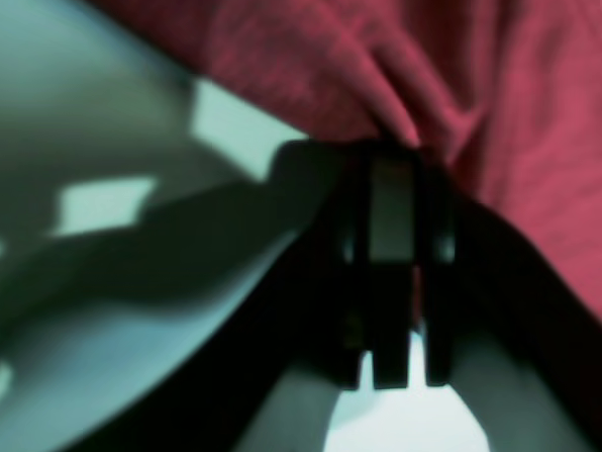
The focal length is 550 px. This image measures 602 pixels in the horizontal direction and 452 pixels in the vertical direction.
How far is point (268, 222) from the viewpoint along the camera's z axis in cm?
12.3

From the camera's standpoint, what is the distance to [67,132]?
99 millimetres

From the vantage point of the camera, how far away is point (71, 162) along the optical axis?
101 mm

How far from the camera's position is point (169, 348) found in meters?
0.123

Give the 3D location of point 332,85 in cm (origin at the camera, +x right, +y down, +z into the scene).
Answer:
(0.7, -3.0, 11.5)

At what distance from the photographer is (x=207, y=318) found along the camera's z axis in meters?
0.125

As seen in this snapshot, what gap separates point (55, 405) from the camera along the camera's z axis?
11.6 centimetres

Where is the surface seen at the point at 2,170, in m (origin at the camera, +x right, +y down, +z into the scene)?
(-0.046, -0.009, 0.097)

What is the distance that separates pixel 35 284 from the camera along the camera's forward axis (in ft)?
0.348

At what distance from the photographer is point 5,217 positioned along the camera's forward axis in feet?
0.328

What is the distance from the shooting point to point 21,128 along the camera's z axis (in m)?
0.096
